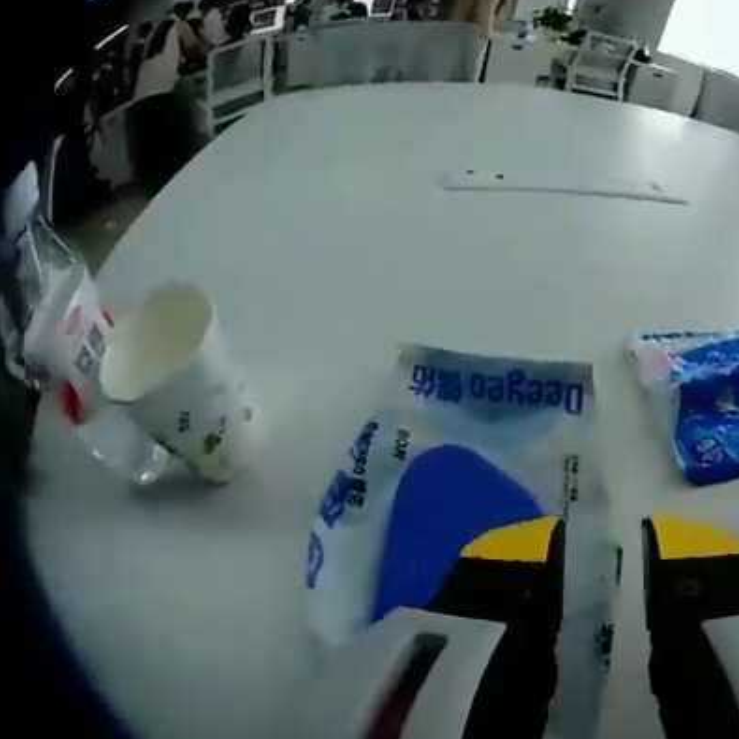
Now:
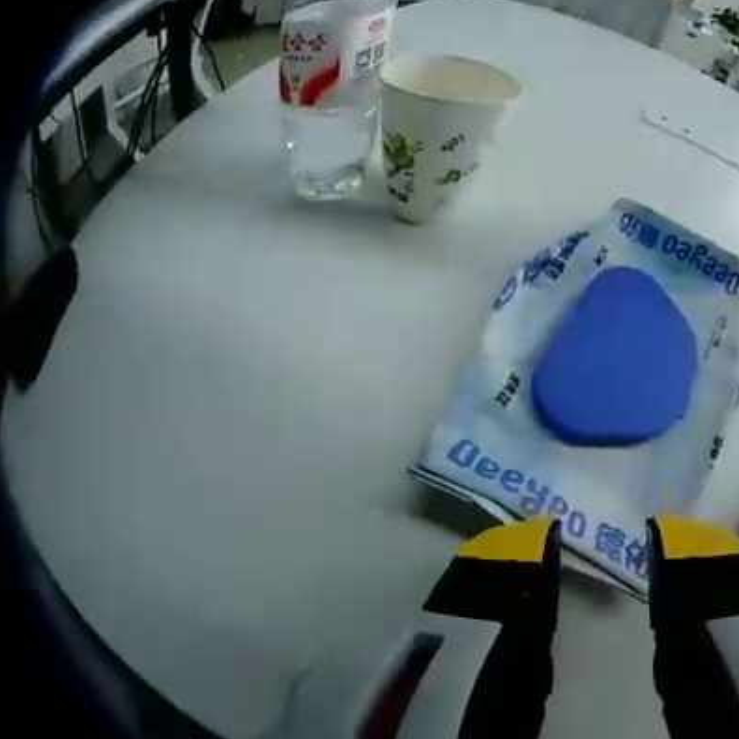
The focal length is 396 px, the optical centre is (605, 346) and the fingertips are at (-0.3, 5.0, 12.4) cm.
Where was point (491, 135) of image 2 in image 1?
[214, 387]
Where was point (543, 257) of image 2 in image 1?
[338, 484]
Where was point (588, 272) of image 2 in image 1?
[393, 474]
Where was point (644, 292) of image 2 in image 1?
[462, 473]
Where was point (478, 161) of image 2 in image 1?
[224, 414]
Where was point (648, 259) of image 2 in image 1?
[456, 419]
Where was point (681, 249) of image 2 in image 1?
[493, 387]
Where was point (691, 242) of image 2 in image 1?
[501, 372]
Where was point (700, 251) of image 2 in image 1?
[516, 379]
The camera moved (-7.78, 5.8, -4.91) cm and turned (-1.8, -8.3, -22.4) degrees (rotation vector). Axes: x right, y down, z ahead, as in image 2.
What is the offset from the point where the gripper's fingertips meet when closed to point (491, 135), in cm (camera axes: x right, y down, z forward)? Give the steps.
Match in image 1: (214, 387)
Lens distortion: too large to triangulate
Estimated depth ≈ 16.8 cm
Right of the camera ≈ -5.6 cm
Down from the camera ≈ -10.3 cm
Offset = (right, down, depth) − fingertips = (-5.6, -10.3, 16.8) − (-0.3, 5.0, 12.4) = (-5.3, -15.3, 4.4) cm
Between the fingers? no
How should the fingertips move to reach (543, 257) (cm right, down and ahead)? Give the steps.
Match in image 1: (338, 484)
Lens distortion: too large to triangulate
Estimated depth ≈ 20.5 cm
Right of the camera = (x − centre x) × depth ÷ focal length = (543 − 605) × 20.5 ÷ 396 = -3.2 cm
Down from the camera = (y − centre y) × depth ÷ focal length = (257 − 346) × 20.5 ÷ 396 = -4.6 cm
Offset = (right, down, depth) − fingertips = (-3.2, -4.6, 20.5) − (-0.3, 5.0, 12.4) = (-2.9, -9.6, 8.1) cm
Between the fingers? no
